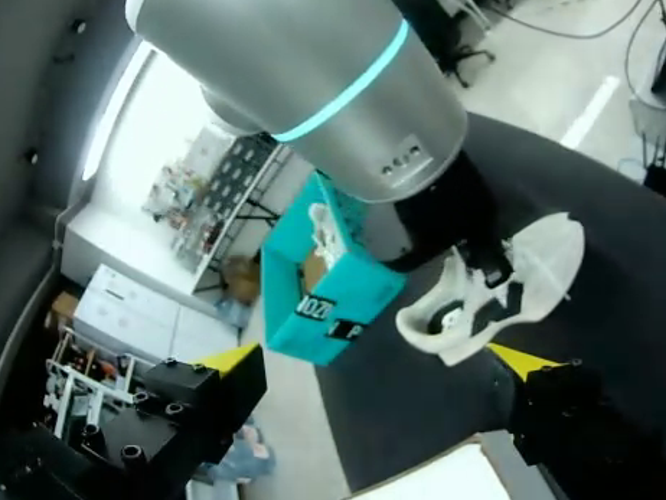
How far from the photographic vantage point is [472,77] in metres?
1.99

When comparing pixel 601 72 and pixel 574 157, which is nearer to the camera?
pixel 574 157

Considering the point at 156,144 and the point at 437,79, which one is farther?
the point at 156,144

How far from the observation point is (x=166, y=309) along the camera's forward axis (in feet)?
9.72

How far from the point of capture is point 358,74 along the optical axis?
0.11m

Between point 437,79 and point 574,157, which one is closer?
point 437,79

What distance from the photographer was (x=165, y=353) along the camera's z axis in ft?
8.36

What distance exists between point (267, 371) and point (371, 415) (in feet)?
7.56

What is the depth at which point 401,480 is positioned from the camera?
29.3 centimetres

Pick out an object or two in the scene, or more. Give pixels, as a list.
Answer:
- shoe (490,293)

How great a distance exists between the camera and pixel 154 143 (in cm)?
285.0

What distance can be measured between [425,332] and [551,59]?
6.910 ft

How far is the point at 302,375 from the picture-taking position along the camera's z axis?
2107mm

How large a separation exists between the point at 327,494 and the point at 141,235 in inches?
137.19

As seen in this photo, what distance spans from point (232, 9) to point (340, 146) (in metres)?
0.08

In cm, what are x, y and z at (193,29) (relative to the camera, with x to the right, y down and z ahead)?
(-6.0, -8.5, 8.9)

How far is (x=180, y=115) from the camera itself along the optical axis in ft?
9.04

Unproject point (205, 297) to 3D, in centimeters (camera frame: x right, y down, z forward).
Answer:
(-156.0, 58.1, 345.0)
